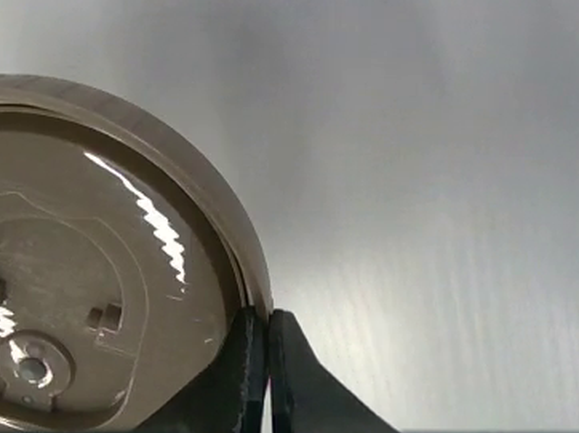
(1) What's the camera's distance to pixel column 237, row 226 in inches? No need to be exact. Return JSON.
Solution: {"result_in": 5}
(2) Give the 3D distance separating pixel column 96, row 181 and pixel column 386, row 345. In inches, please. No need to be exact. Return JSON.
Solution: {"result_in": 5}
(3) Compute the depth of pixel column 96, row 181 in camera coordinates. In inches, please. No need to be exact. Return JSON.
Solution: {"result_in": 5}
(4) Find which of pixel column 171, row 374 and pixel column 365, row 389 lies farther from the camera. Return JSON.
Solution: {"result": "pixel column 365, row 389"}
(5) How far from pixel column 365, row 389 is pixel column 171, row 374 in inches? No need to be exact. Return JSON.
Solution: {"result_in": 4}
